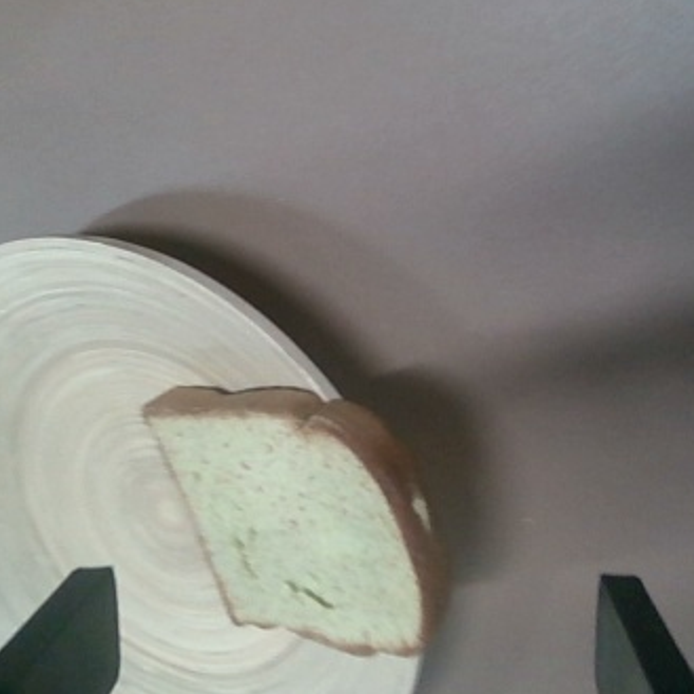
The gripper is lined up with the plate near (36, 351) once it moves 17.4 cm left and 0.6 cm up.
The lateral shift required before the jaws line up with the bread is 3.0 cm left.
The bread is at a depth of 31.5 cm.
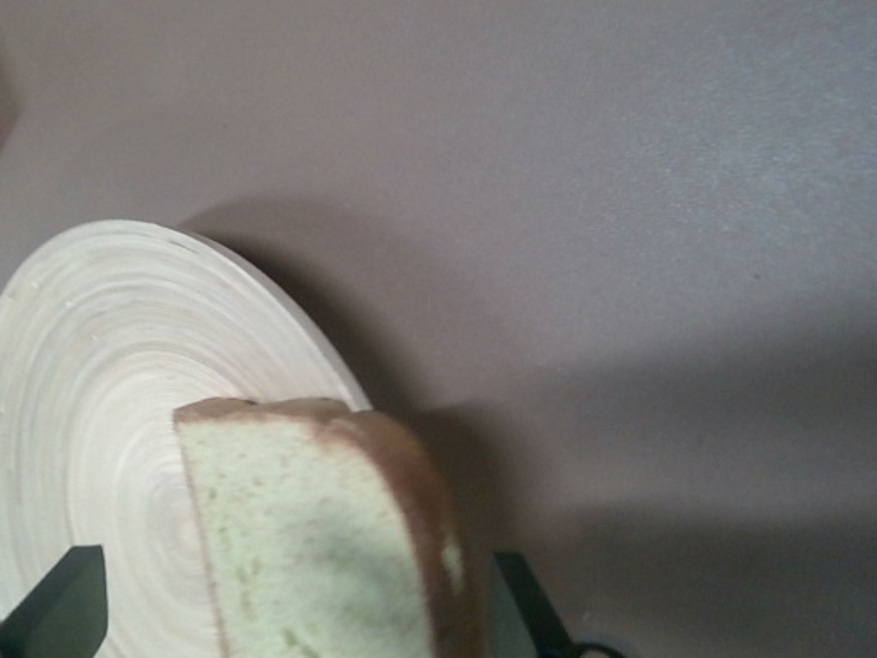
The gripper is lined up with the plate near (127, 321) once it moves 9.1 cm left and 4.7 cm up.
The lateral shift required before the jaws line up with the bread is 0.9 cm right.
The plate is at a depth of 30.8 cm.
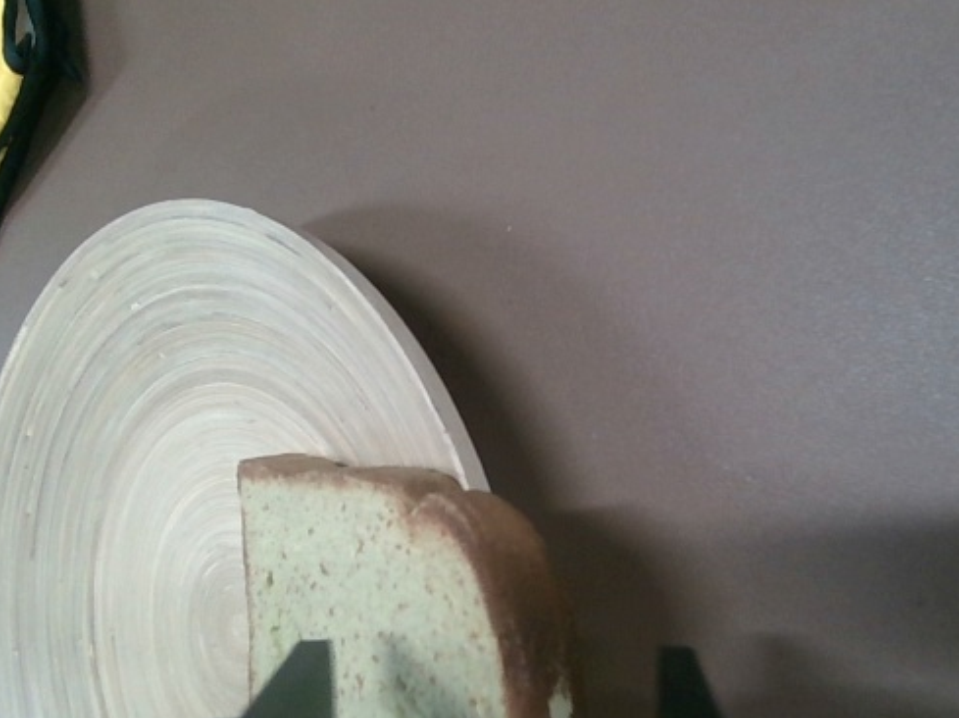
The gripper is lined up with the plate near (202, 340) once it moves 11.3 cm left and 7.1 cm up.
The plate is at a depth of 27.3 cm.
